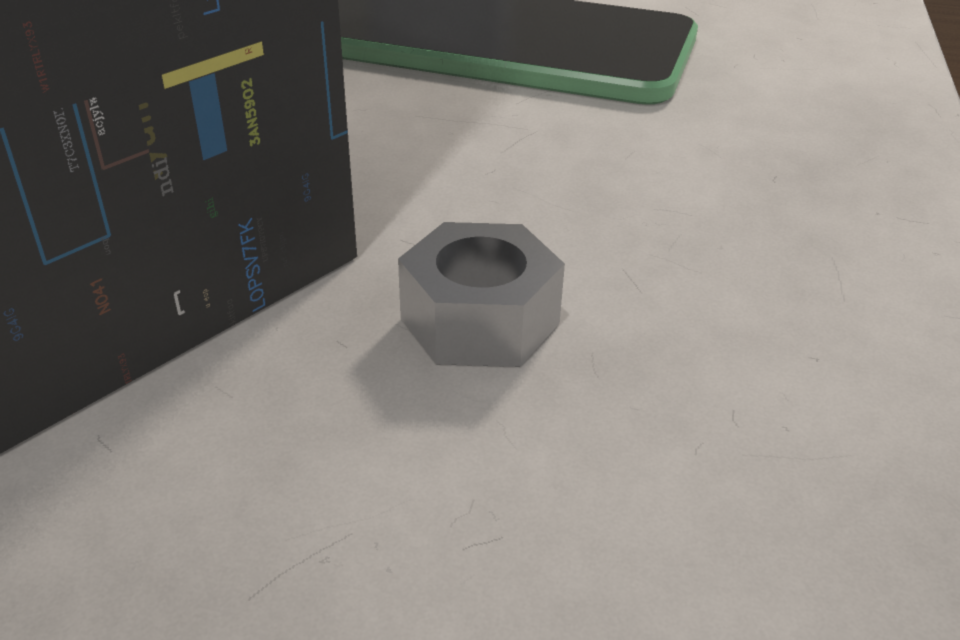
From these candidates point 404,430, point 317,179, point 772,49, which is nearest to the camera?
point 404,430

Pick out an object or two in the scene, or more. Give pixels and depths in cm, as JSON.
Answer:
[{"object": "nut", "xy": [476, 312], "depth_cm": 19.4}]

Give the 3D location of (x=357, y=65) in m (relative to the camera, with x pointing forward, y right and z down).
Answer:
(0.335, -0.044, -0.092)

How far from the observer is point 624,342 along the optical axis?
0.690ft

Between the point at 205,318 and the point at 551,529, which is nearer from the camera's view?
the point at 551,529

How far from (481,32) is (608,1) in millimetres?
82

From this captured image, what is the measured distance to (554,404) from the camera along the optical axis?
194 millimetres

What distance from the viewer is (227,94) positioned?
18.4 centimetres

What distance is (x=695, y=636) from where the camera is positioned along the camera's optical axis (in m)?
0.150

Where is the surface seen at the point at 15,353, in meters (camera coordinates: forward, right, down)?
(0.172, -0.086, 0.006)

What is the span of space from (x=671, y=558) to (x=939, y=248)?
13.4 centimetres

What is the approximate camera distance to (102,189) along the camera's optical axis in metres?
0.172

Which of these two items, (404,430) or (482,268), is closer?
(404,430)

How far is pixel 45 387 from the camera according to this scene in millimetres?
180

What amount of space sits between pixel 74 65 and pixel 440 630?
0.113 metres

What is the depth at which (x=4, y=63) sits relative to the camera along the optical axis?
0.149 m

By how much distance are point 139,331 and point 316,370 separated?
37 millimetres

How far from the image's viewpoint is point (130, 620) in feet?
0.495
